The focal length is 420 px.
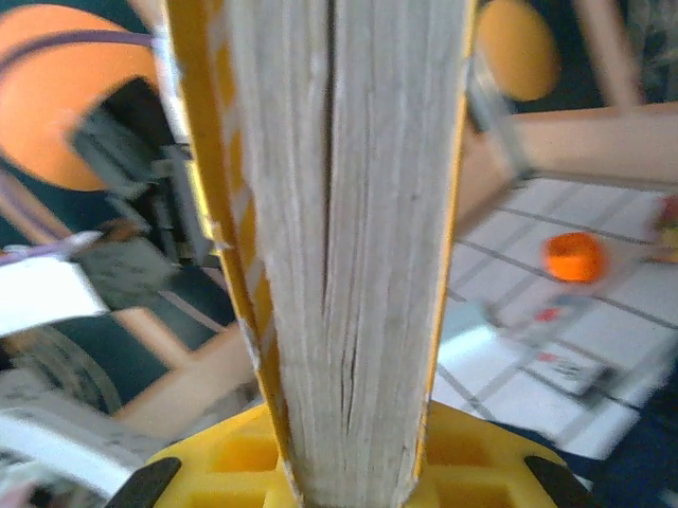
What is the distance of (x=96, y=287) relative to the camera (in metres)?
0.319

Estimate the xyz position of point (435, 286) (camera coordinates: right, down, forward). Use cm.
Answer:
(1.2, 0.3, 5.1)

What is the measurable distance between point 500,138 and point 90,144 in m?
0.756

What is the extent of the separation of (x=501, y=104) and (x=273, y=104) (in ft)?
2.831

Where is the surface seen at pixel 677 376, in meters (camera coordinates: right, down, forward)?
(0.306, 0.107, 0.375)

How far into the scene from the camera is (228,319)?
0.782 meters

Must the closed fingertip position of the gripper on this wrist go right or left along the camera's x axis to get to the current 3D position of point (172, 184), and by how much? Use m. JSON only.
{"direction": "left", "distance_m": 0.089}

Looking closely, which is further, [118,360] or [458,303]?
[118,360]

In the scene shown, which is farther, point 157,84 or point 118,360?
point 118,360

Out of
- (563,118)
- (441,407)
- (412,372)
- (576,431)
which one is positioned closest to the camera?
(412,372)

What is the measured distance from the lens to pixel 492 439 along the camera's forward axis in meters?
0.067

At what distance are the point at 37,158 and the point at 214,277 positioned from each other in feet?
1.053

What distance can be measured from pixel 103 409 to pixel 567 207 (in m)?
0.872

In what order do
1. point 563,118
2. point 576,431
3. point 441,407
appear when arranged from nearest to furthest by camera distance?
point 441,407 → point 576,431 → point 563,118

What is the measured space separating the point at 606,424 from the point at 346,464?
0.431m

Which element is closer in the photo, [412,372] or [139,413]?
[412,372]

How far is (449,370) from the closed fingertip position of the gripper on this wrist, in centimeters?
49.2

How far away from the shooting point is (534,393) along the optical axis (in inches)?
17.88

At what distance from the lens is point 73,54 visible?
0.597m

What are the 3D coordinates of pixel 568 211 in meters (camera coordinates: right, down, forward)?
(0.366, -0.075, 0.663)

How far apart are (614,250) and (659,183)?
0.479 ft

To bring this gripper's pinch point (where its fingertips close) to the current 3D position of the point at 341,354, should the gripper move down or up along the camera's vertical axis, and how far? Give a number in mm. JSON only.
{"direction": "up", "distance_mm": 22}

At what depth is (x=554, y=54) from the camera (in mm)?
630

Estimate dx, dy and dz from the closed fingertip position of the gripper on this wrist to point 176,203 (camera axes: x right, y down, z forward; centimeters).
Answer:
(-8.7, -6.3, 12.6)

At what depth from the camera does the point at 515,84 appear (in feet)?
2.434

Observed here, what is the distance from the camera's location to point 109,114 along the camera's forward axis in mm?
269

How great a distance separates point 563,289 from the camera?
21.46 inches
